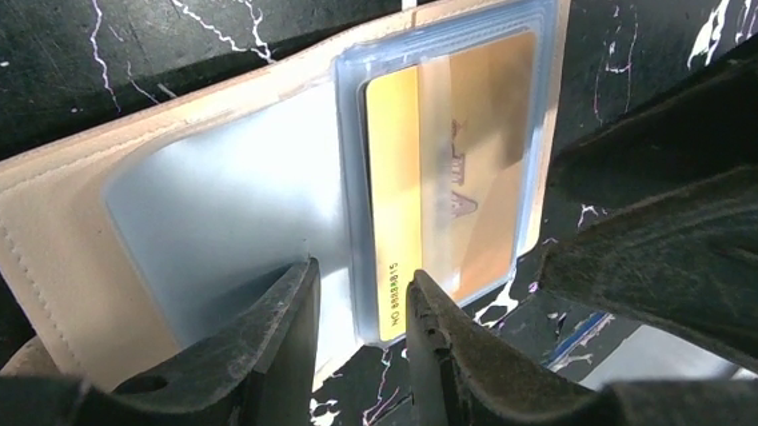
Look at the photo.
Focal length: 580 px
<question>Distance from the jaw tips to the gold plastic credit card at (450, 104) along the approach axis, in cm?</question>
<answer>Approx. 3.7 centimeters.</answer>
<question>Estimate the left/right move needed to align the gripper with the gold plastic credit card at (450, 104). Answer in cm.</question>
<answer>From here, 2.5 centimeters right.</answer>
